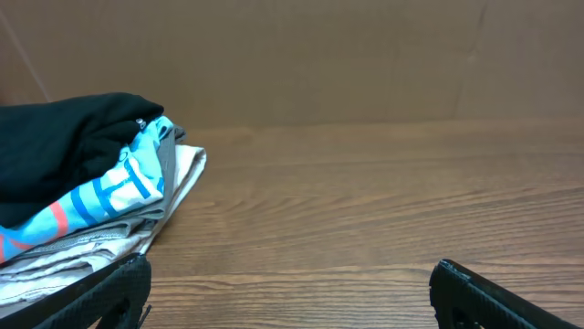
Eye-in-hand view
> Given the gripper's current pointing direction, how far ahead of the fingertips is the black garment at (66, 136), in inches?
About 7.8 inches, forward only.
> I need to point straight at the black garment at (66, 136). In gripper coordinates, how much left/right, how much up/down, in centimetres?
Move the gripper 22.2 centimetres left and 2.9 centimetres down.
